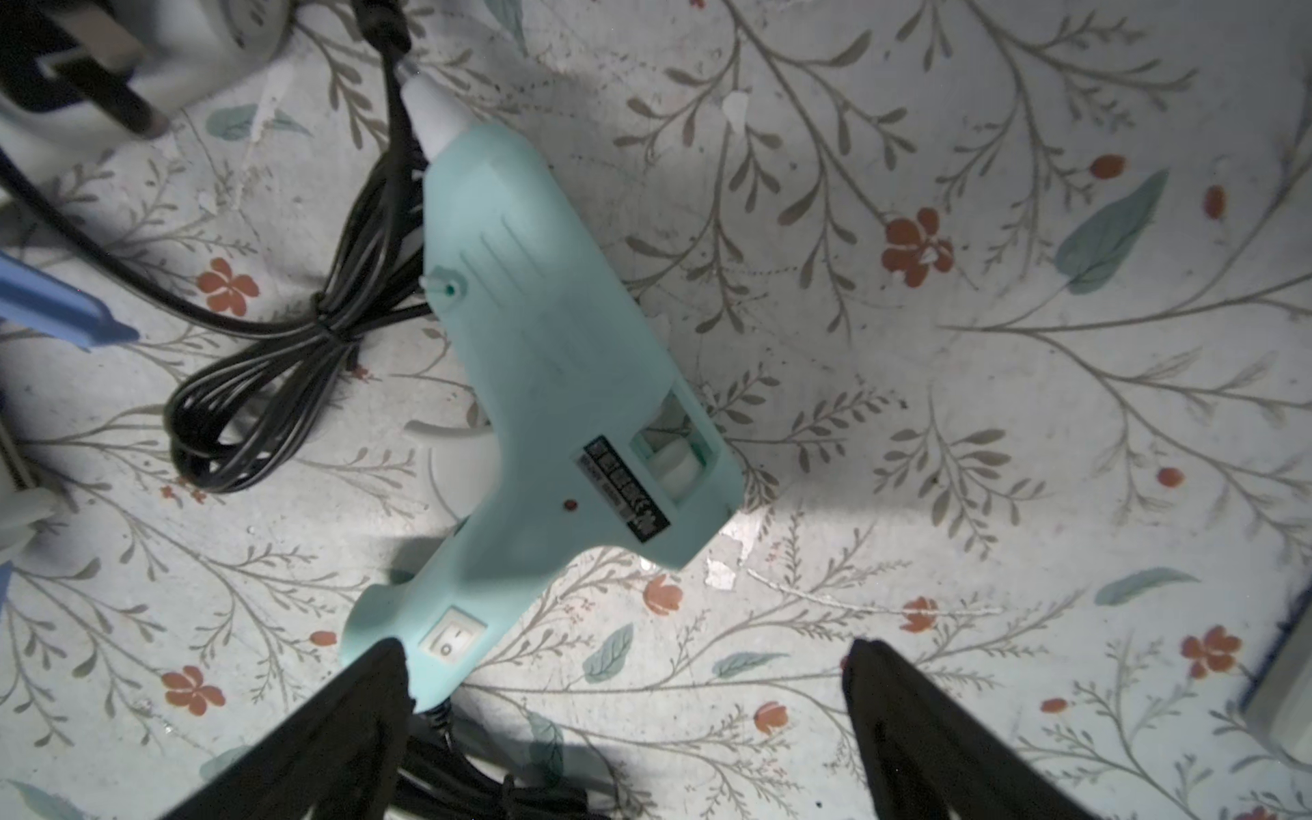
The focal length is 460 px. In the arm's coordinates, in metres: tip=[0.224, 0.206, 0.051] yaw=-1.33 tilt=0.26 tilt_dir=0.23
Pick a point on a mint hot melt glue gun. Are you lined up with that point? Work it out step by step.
Mint hot melt glue gun: at (576, 380)
Going straight down, the gripper lands at: (638, 551)
Offset right in the picture: about -0.014 m
Offset up in the picture: about 0.053 m
Picture right, in the arm's axes = (cos(yaw), sin(yaw)) = (cos(-1.33), sin(-1.33)) = (0.238, -0.971)
Picture up, in the arm's axes = (-sin(yaw), cos(yaw)) = (0.971, 0.238)
Move = offset right * picture right + offset up * picture up = -0.014 * (0.238, -0.971) + 0.053 * (0.971, 0.238) = (0.048, 0.026) m
Target = tip + move = (0.224, 0.206) + (0.048, 0.026) = (0.272, 0.232) m
Length of the move = sqrt(0.048^2 + 0.026^2) = 0.055 m
Lined up (within 0.02 m)? 0.055 >= 0.02, so no
